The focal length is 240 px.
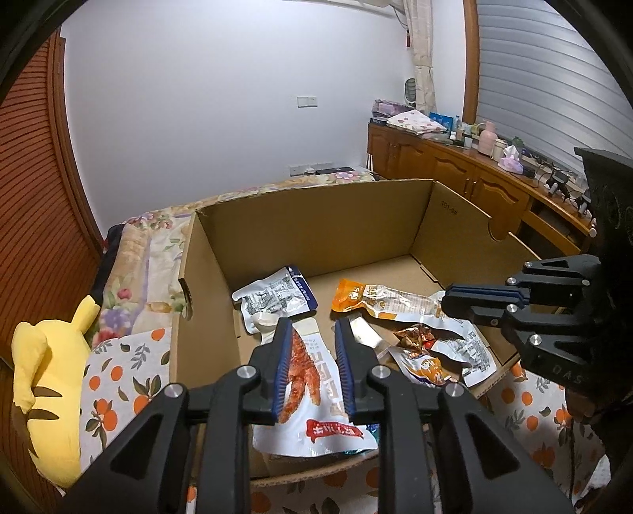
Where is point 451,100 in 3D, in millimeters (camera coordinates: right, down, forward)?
(1080, -1286, 1378)

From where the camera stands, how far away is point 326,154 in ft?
6.483

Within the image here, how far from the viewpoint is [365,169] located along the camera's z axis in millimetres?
2081

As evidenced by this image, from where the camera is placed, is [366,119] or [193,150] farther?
[366,119]

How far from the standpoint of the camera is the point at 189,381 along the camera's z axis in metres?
0.103

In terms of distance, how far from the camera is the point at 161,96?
3.757 ft

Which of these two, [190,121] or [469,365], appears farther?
[190,121]

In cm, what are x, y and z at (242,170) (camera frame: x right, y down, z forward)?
(-57.5, -73.4, 177.6)

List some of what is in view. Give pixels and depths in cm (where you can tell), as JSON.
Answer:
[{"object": "white chicken-feet packet", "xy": [316, 399], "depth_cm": 14.3}, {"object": "open cardboard box", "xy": [316, 221], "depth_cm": 27.4}, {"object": "orange packet", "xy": [380, 300], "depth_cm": 26.5}, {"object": "yellow plush toy", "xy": [43, 391]}, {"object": "grey-and-blue packet", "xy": [276, 296], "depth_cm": 26.4}]

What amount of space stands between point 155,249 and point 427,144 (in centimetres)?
168.4

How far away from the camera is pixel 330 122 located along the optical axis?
1.797m

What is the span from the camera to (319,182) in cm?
125.6

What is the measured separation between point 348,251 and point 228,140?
1705 mm

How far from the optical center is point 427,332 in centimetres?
22.6

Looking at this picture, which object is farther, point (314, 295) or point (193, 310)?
point (314, 295)

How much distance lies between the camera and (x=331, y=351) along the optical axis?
0.235m

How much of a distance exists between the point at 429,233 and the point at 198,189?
6.089 feet

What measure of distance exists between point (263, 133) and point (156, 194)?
3.198 feet
